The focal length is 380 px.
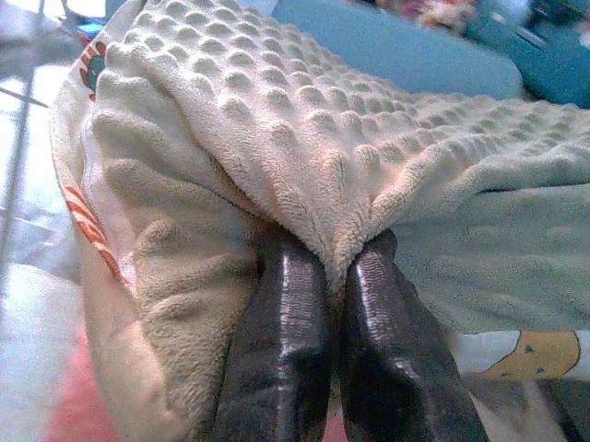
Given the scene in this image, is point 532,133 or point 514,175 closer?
point 514,175

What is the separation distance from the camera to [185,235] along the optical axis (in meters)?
0.095

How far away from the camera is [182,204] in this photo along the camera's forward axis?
0.099m

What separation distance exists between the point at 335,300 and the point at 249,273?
2.6cm

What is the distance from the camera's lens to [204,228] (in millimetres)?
96

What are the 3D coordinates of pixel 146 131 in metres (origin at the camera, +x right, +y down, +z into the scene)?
(-0.043, -0.026, 0.105)

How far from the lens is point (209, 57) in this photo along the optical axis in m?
0.144

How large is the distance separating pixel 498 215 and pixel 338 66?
0.427 ft

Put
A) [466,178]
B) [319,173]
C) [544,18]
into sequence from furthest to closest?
[544,18] > [466,178] > [319,173]

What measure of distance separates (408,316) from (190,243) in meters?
0.056

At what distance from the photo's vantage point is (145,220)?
0.321 feet

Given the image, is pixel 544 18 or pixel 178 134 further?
pixel 544 18

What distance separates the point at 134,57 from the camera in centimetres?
12.8

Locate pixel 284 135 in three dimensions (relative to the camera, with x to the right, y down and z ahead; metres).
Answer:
(-0.004, -0.023, 0.100)

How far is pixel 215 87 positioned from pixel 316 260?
7.9cm

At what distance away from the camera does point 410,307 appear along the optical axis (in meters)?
0.064

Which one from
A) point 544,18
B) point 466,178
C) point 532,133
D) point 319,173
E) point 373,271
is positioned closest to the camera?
point 373,271

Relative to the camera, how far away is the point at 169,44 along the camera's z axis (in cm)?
14.6

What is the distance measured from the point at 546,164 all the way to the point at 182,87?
4.87 inches

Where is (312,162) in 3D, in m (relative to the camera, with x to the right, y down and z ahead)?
(0.004, -0.015, 0.095)

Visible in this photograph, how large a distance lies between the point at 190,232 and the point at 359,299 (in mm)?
50

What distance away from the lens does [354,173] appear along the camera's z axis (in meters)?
0.095

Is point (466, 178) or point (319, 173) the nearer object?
point (319, 173)
